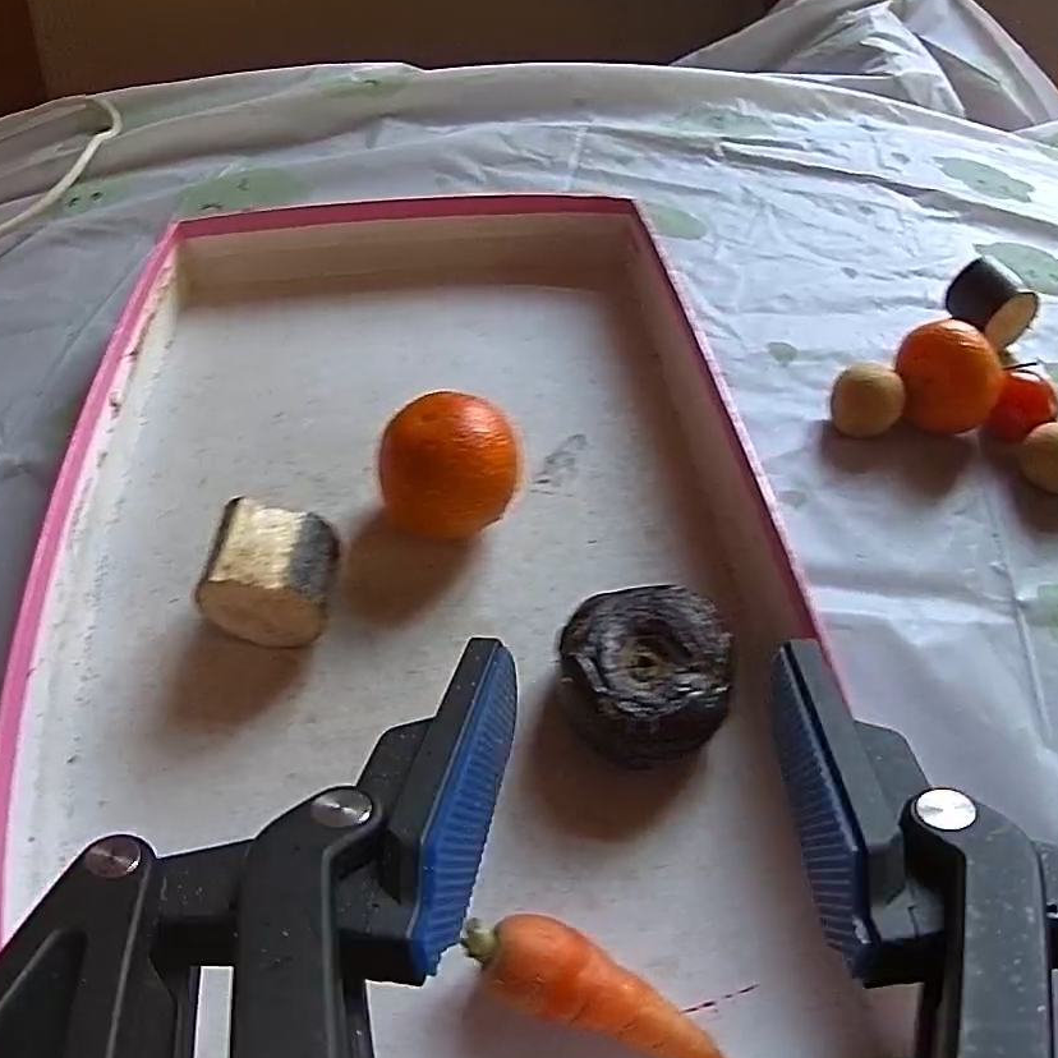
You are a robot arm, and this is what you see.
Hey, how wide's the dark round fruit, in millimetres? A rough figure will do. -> Looks like 39 mm.
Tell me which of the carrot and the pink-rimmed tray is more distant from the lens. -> Looks like the pink-rimmed tray.
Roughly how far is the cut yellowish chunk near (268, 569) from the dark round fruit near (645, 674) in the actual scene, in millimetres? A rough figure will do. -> Around 89 mm.
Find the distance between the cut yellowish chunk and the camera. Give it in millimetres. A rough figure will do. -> Looks like 165 mm.
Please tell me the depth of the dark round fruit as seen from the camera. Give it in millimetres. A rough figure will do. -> Depth: 169 mm.
